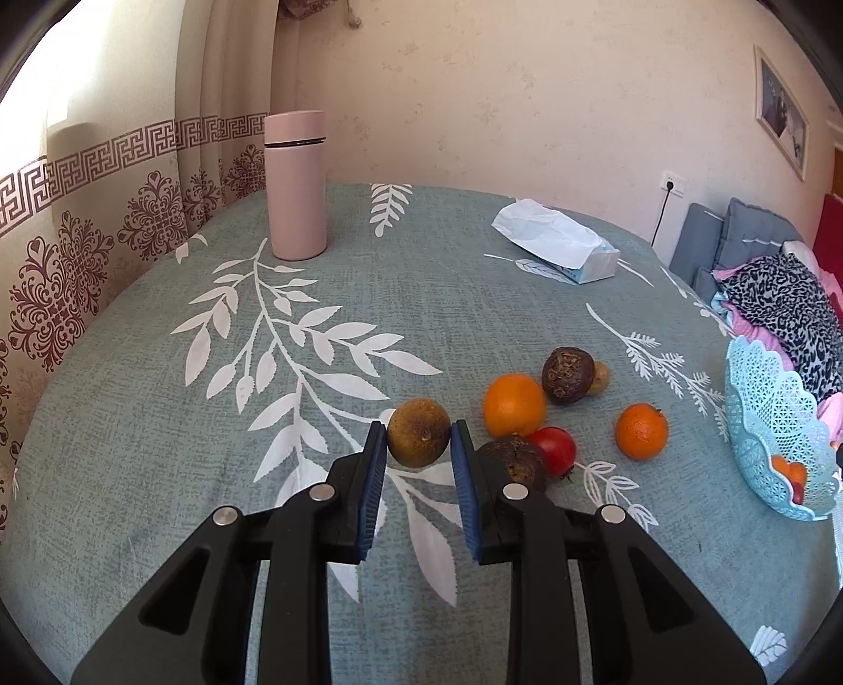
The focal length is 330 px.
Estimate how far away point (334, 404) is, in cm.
19.0
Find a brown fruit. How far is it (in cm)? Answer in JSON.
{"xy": [419, 433], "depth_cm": 11.5}
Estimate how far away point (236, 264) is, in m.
0.293
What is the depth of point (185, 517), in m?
0.116
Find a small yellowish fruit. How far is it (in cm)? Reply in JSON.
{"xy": [601, 378], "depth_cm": 20.4}
